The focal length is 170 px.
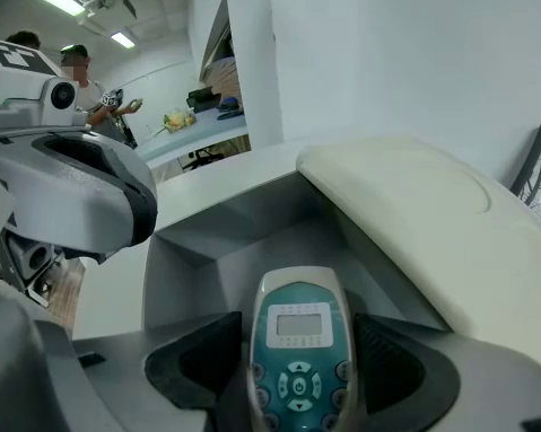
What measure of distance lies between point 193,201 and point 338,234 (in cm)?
22.1

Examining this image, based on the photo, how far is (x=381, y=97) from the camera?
28.7cm

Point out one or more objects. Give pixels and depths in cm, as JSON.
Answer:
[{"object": "grey open container", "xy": [214, 248], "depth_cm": 14.9}]

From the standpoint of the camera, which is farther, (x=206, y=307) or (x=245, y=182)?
(x=245, y=182)

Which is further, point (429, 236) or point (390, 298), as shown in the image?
point (390, 298)

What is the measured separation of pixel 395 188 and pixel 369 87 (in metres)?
0.38

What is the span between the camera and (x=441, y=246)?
0.05 m

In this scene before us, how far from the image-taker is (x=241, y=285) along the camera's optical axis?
5.21 inches

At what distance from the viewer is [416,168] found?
0.10 m

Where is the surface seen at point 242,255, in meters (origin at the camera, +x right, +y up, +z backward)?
(-0.026, -0.036, -0.154)

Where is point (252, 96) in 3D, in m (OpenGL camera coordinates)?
(-0.067, 0.390, -0.505)

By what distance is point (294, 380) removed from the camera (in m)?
0.05

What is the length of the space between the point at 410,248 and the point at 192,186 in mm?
322

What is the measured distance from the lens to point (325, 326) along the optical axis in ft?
0.22

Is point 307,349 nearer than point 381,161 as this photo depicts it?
Yes

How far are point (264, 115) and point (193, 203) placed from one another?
34.2cm

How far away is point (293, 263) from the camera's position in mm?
135

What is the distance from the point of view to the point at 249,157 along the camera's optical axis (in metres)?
0.34
